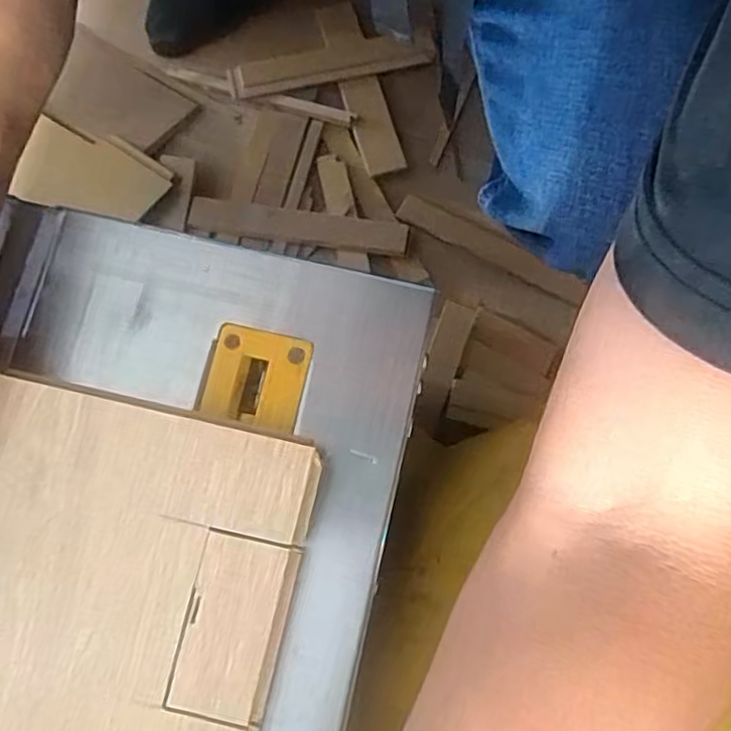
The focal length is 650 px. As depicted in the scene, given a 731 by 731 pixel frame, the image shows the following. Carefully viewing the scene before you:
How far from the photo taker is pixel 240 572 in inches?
11.51

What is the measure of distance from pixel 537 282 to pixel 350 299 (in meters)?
0.34

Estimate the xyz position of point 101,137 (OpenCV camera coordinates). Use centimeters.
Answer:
(-24.7, -21.3, 61.0)

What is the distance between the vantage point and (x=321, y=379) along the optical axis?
1.094ft

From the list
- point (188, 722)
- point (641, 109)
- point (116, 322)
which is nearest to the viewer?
point (641, 109)

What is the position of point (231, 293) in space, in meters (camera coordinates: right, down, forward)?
(-0.070, -0.038, 0.343)

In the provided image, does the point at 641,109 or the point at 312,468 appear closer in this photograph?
the point at 641,109

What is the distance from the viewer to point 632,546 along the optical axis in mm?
198

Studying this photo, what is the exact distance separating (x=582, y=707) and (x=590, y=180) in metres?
0.19

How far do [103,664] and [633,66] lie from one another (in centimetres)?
33.5

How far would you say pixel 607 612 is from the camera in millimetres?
196

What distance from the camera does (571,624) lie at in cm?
20.2

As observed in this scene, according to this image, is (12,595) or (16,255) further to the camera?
(16,255)

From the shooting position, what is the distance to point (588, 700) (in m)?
0.19

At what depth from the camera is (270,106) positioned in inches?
26.23

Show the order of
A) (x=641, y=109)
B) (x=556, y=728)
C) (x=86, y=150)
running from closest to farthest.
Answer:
(x=556, y=728) < (x=641, y=109) < (x=86, y=150)

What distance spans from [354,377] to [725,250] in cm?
19.9

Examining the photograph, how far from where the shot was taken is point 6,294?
0.34 metres

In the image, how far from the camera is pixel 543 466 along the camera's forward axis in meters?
0.22

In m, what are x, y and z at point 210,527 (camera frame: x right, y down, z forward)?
(-0.070, 0.073, 0.295)

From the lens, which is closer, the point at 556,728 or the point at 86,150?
the point at 556,728

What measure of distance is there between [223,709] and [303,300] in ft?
0.64

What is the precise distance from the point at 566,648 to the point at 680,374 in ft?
0.30
